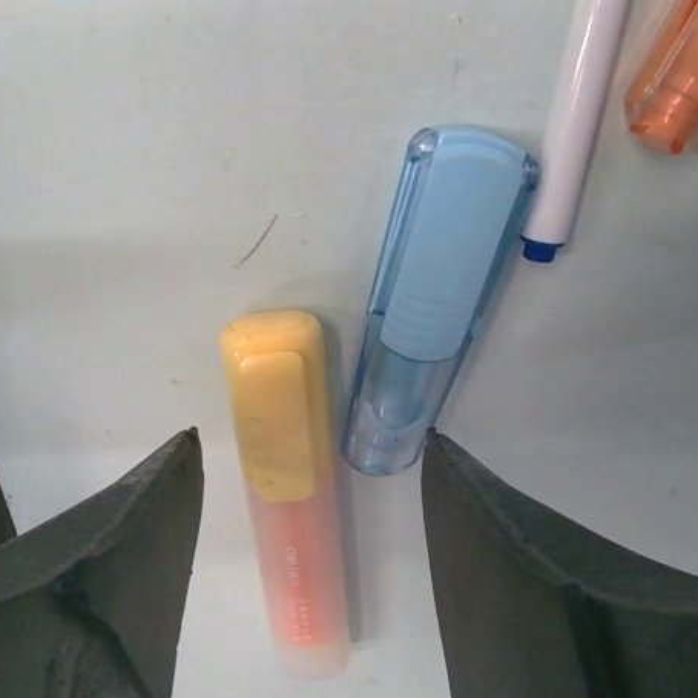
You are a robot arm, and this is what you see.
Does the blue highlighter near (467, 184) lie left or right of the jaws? right
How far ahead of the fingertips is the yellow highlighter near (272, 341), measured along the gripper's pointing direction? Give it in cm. roughly 1.8 cm
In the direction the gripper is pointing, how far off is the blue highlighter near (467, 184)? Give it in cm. roughly 3.2 cm
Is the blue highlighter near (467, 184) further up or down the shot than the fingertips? up
